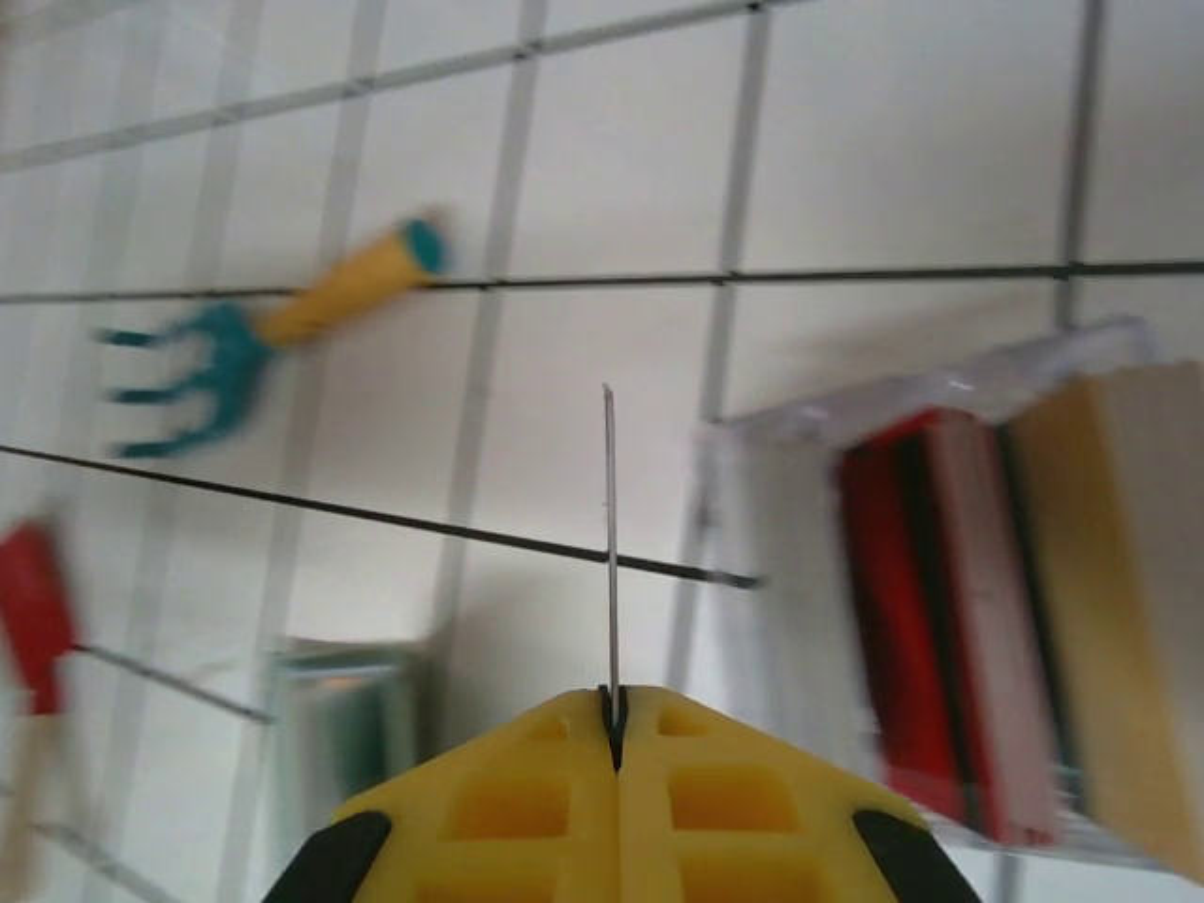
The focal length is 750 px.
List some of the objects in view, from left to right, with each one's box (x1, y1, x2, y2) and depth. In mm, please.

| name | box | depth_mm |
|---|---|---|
| red spatula | [0, 521, 75, 903] | 420 |
| red book | [839, 436, 971, 822] | 168 |
| red book | [886, 410, 1003, 839] | 161 |
| tan book | [1012, 378, 1204, 880] | 132 |
| tan book | [1142, 363, 1204, 824] | 120 |

